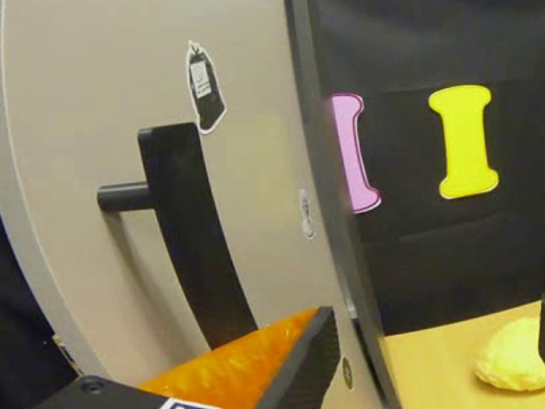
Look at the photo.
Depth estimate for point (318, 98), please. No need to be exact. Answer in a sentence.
By my estimate, point (318, 98) is 40 cm from the camera.
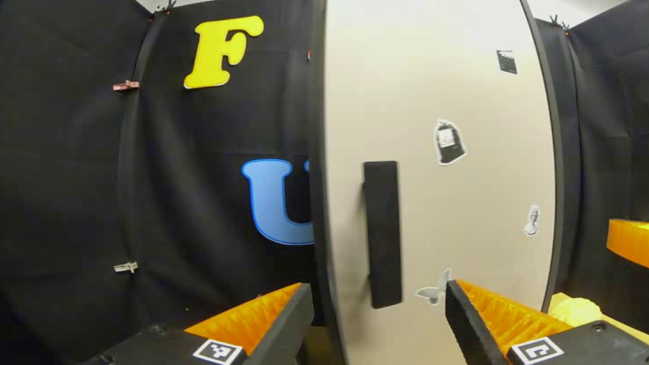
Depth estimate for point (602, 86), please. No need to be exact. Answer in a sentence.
By my estimate, point (602, 86) is 67 cm from the camera.
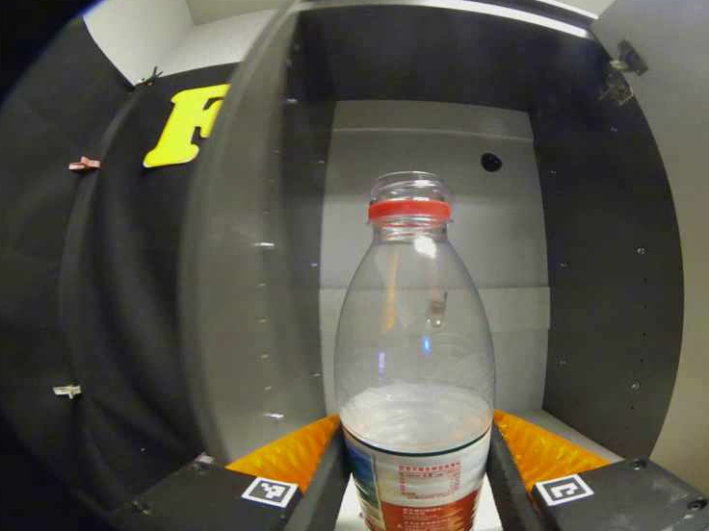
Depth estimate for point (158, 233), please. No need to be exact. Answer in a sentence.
By my estimate, point (158, 233) is 65 cm from the camera.
